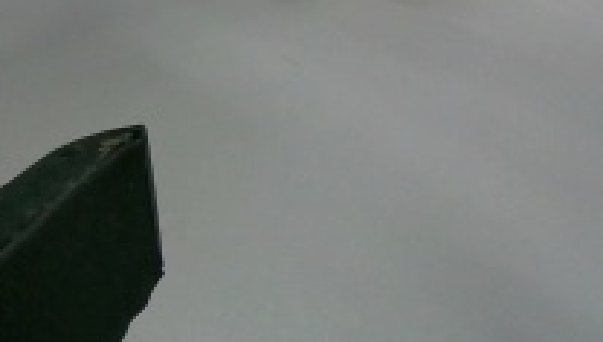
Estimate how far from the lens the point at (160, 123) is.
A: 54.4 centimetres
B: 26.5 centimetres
B
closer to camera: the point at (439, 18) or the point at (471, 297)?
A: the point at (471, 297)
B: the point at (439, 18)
A
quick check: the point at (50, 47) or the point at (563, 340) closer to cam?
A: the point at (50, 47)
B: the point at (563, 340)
B
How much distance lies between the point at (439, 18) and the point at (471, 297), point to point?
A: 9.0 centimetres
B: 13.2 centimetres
B
